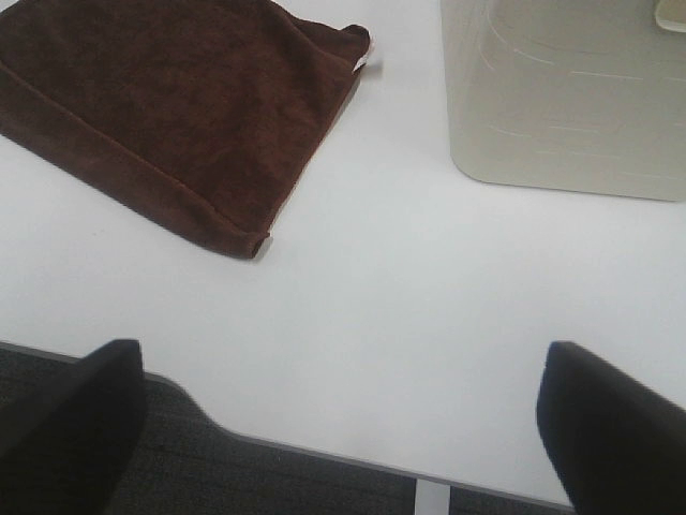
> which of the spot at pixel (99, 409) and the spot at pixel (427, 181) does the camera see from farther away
The spot at pixel (427, 181)
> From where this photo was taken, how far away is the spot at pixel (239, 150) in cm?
Around 42 cm
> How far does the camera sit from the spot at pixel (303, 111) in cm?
Around 45 cm
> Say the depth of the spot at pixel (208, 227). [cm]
Around 38 cm
